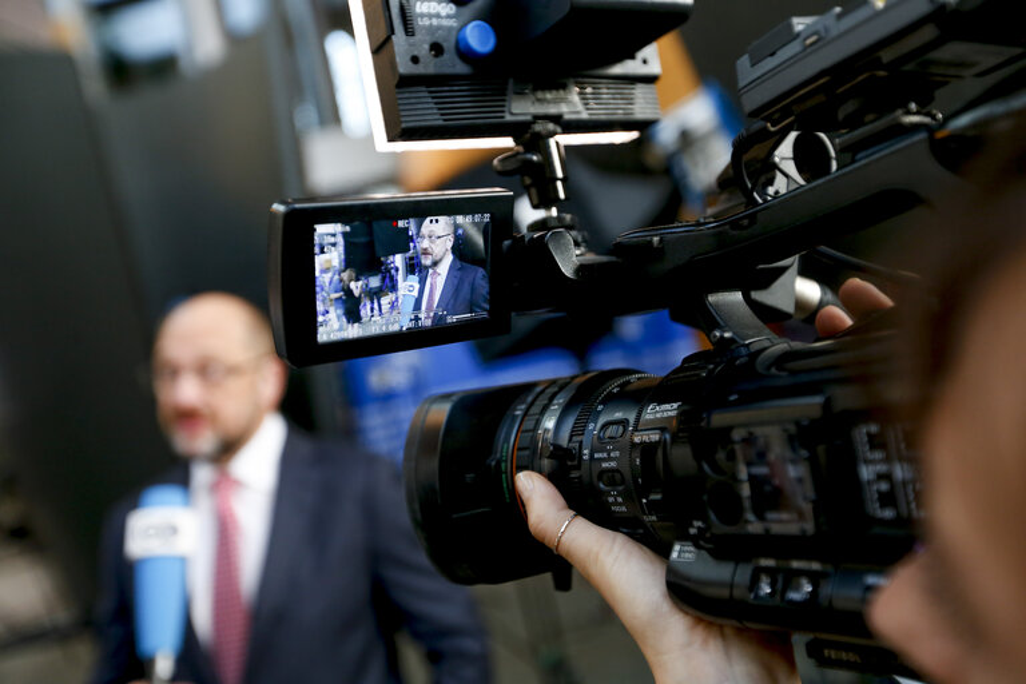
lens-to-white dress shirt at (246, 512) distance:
1.3 meters.
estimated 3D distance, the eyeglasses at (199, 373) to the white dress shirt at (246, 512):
0.2 meters.
